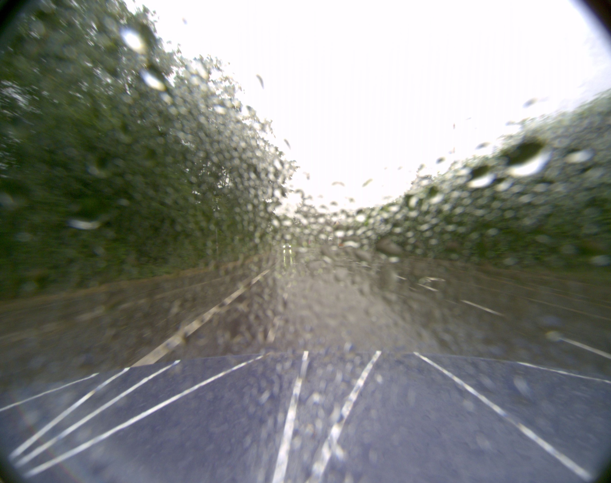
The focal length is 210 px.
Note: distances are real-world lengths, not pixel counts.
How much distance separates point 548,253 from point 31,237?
14481 millimetres

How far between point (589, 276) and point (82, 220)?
15.0m

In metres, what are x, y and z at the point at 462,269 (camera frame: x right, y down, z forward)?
(7.09, 1.16, 9.75)

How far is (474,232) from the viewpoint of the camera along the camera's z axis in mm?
9541

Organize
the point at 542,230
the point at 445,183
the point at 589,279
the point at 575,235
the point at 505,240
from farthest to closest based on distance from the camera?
the point at 445,183, the point at 505,240, the point at 542,230, the point at 575,235, the point at 589,279

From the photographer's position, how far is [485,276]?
7885 mm

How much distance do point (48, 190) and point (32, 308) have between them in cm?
375

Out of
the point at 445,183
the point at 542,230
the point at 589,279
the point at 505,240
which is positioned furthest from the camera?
the point at 445,183

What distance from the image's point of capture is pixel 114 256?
274 inches

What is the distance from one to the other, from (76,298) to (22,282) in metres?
1.06

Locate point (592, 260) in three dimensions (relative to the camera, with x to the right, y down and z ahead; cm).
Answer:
(764, 45, 573)

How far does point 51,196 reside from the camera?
6.54m

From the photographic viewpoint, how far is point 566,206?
5.95 m

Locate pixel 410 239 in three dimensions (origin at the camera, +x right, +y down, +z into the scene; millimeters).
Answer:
(7600, -286, 15730)

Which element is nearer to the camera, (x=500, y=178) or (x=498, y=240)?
(x=500, y=178)

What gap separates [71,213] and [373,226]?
21.6 metres

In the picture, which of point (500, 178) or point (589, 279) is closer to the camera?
point (589, 279)

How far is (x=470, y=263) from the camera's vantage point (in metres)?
10.4

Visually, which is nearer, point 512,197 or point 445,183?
point 512,197

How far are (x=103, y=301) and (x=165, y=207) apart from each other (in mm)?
4138

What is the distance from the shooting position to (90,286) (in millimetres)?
6629

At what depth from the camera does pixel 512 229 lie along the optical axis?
25.3ft

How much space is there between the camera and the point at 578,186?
6.34m
